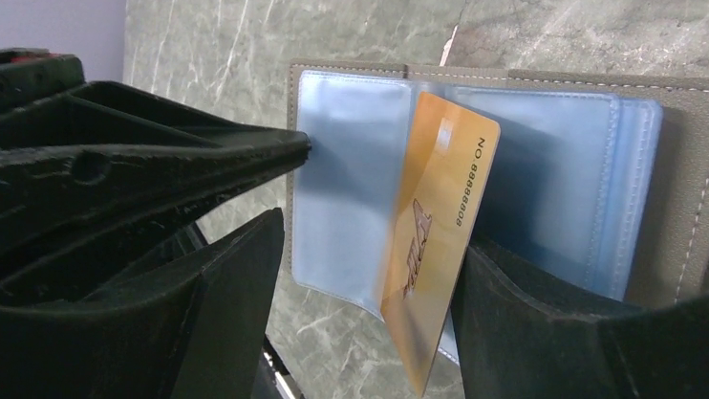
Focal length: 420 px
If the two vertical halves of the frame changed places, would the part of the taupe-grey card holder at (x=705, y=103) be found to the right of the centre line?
No
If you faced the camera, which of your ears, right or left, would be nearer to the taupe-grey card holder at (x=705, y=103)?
Left
